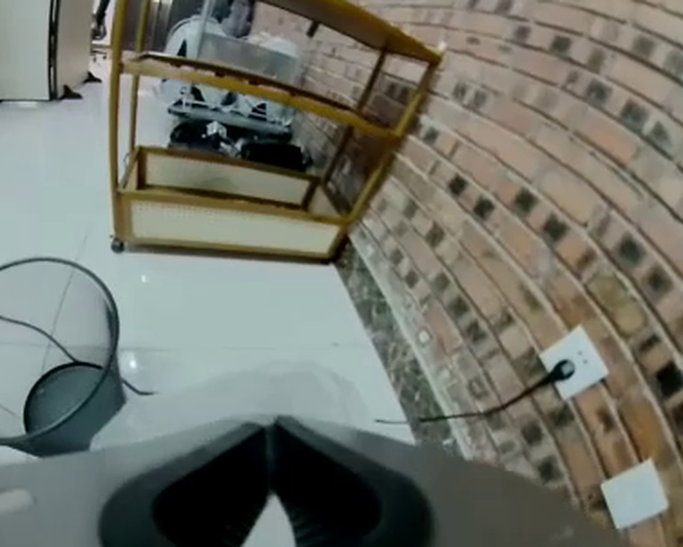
1. Distance of the surface at (499, 169) from the lens, in m?
0.518 metres.
2. How far does the camera sit from the surface at (98, 82), in m?
1.467 metres.
3. Find the depth of the surface at (183, 386). Use m.
0.436 metres.
4. camera distance: the surface at (73, 281) less than the surface at (269, 192)? Answer yes or no.
Yes.
5. Range to the surface at (76, 82), in m?
1.197 metres.
6. Estimate, in the real 3D scene, the distance from the surface at (76, 82) to the surface at (499, 169). Use m.
2.618 metres.
